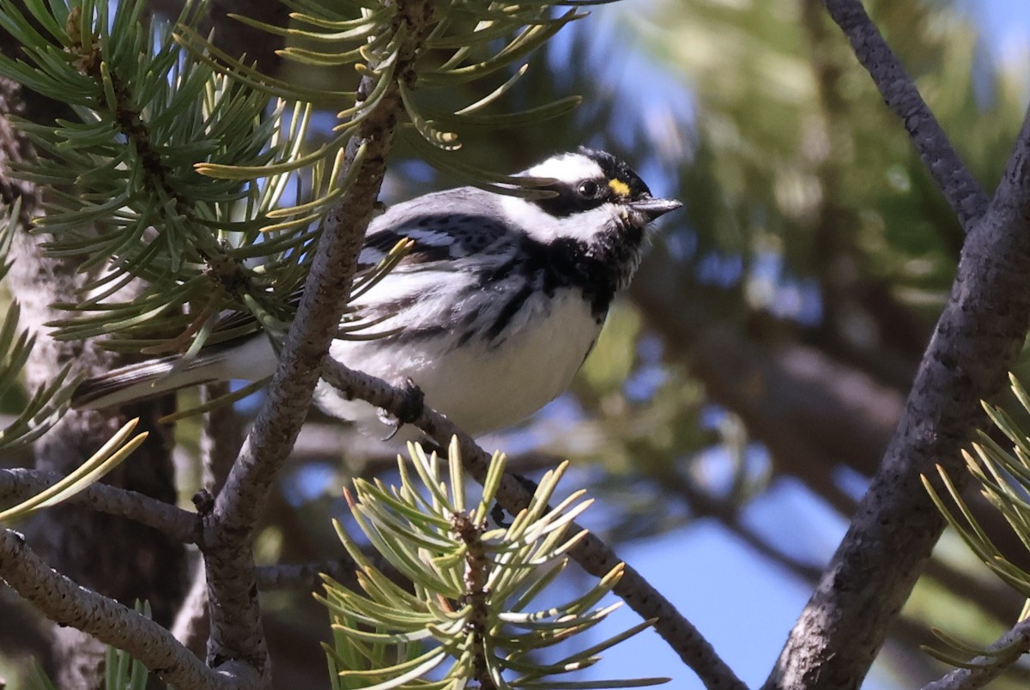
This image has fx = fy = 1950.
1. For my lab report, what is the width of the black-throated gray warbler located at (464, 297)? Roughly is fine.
~4 cm
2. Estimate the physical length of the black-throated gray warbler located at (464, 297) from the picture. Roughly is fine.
~12 cm
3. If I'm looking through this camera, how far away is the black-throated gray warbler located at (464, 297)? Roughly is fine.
~35 cm
